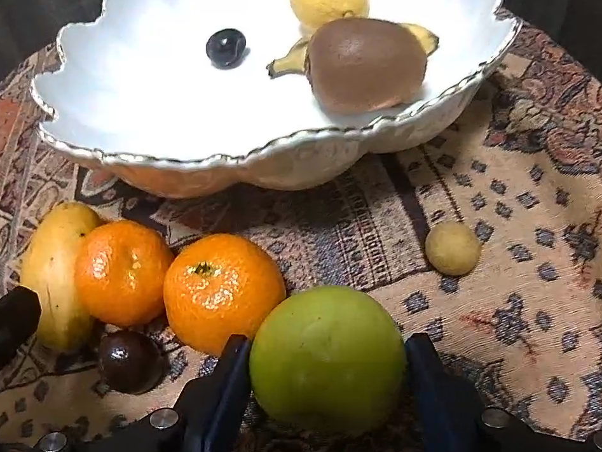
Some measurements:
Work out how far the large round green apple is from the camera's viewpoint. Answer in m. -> Approximately 0.098 meters.
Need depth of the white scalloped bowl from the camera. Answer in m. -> 0.230 meters or so.
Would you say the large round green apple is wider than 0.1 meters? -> no
